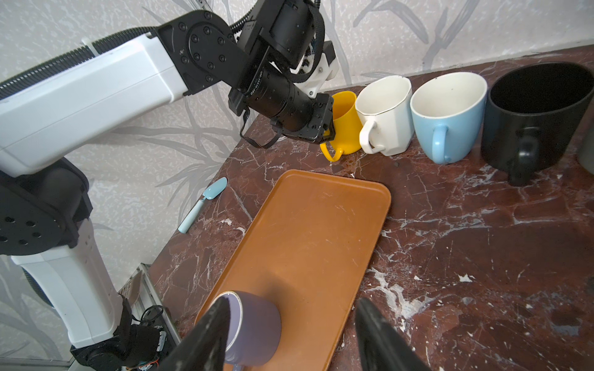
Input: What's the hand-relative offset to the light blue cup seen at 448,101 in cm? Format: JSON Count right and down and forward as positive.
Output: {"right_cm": 24.3, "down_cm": -5.5, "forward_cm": 26.9}
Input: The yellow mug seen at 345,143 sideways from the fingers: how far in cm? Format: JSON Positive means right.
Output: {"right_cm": 12.0}
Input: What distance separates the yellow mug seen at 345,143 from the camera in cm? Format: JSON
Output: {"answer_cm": 42.7}
